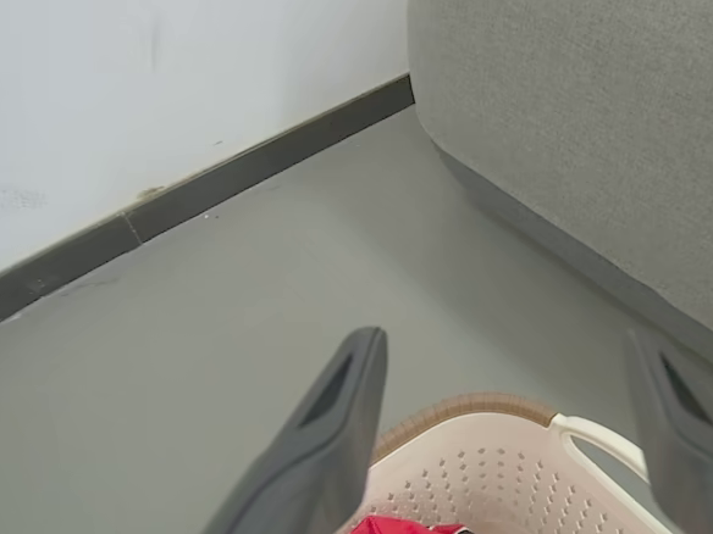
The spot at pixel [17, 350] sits 66.3 centimetres from the camera.
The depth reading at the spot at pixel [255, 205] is 75.9 centimetres.
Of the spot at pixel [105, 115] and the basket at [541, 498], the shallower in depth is the basket at [541, 498].
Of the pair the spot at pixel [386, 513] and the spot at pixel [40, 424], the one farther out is the spot at pixel [40, 424].
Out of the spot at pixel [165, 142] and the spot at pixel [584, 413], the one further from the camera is the spot at pixel [165, 142].
